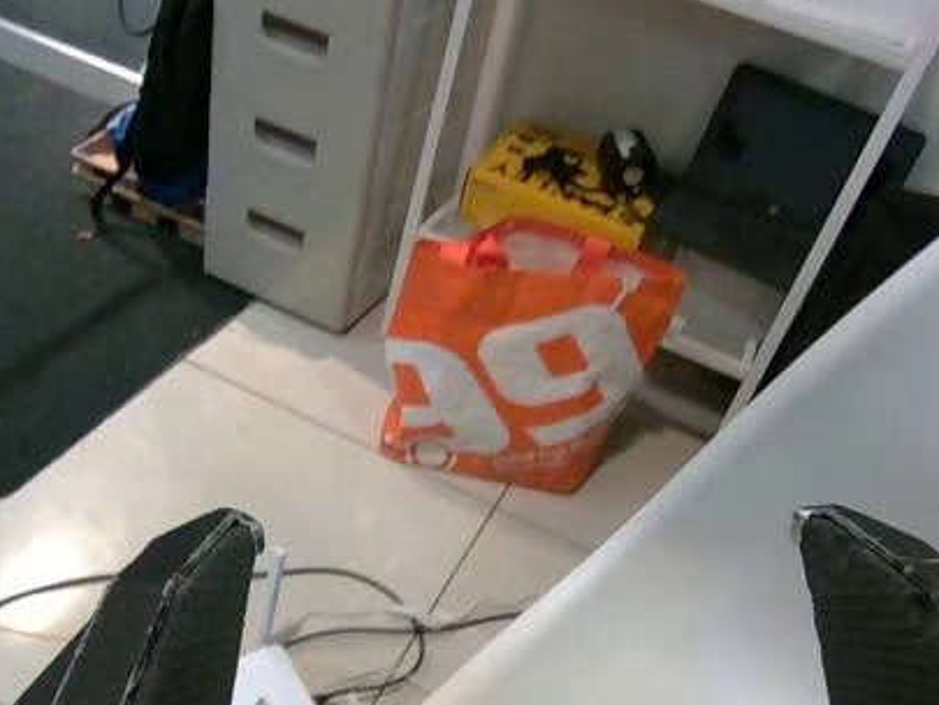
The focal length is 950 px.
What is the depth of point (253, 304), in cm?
132.2
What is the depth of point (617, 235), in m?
1.174
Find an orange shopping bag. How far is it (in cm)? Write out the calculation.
Position in the image: (529, 328)
Edge pixels: (487, 476), (560, 229)
Size in pixels = sqrt((560 - 487)^2 + (476 - 229)^2) = 258 px
True size: about 31.3 cm
Distance = focal length * true size / size in pixels = 950 * 31.3 / 258 = 115.3 cm
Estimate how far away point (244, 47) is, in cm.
112.0
